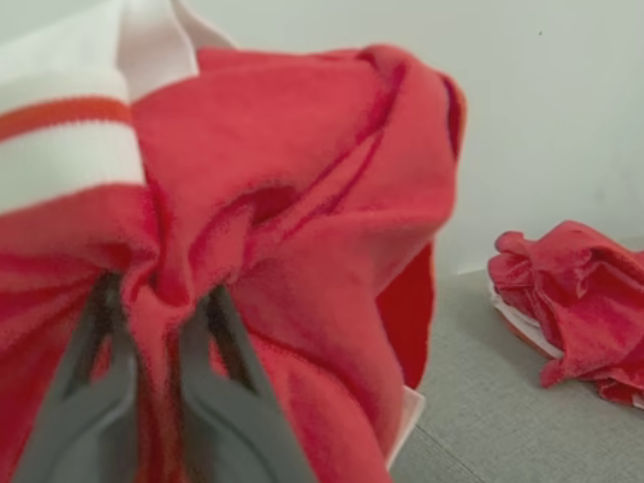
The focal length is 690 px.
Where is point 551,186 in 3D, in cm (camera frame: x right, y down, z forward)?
(37.3, -9.4, 129.3)

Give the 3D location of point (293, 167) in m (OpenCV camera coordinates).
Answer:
(-0.005, -0.011, 0.107)

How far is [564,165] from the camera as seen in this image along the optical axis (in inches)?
50.58

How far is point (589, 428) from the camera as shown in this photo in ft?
1.876

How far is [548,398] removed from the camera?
0.596 metres

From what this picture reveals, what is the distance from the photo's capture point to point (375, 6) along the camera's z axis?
0.840m

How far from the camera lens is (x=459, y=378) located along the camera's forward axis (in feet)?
1.989

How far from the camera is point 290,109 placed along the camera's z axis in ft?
0.370

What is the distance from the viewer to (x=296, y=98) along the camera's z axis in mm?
115

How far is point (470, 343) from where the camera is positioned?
0.647 meters

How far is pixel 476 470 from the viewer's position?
54.3 cm

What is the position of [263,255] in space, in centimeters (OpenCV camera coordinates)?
(-0.9, 0.2, 10.8)

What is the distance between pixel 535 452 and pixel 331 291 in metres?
0.481
